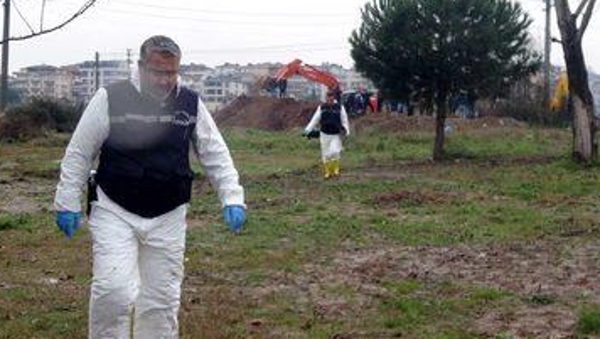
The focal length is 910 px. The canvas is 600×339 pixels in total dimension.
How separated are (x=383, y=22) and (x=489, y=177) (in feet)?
17.3

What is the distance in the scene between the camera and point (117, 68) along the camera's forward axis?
6096 centimetres

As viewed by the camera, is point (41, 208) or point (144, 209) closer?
point (144, 209)

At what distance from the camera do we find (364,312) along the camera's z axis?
22.3 feet

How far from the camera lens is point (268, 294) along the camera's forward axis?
24.1 ft

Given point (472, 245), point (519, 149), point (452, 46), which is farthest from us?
point (519, 149)

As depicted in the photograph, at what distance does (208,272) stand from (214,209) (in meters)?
4.41

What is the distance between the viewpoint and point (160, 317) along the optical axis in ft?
15.9

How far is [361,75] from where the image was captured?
70.1 feet

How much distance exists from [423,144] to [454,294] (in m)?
20.1

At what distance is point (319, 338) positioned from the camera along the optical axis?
6.04 metres

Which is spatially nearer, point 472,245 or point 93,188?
point 93,188

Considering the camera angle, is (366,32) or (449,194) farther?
(366,32)

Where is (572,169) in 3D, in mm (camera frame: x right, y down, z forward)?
(5106, 4, 17234)

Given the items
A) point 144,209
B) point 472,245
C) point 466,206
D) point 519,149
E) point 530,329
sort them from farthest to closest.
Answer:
point 519,149 > point 466,206 > point 472,245 > point 530,329 > point 144,209

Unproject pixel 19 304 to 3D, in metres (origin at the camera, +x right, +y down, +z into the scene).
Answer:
(-2.12, 1.02, 6.78)

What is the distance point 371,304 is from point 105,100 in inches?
123

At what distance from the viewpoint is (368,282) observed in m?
7.90

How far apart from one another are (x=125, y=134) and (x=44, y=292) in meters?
2.92

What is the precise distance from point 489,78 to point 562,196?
6.72m

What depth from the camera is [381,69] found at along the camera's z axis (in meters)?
20.4

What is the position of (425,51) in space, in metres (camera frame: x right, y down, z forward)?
(2.68, -2.52, 19.63)

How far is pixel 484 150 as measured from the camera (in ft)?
74.9
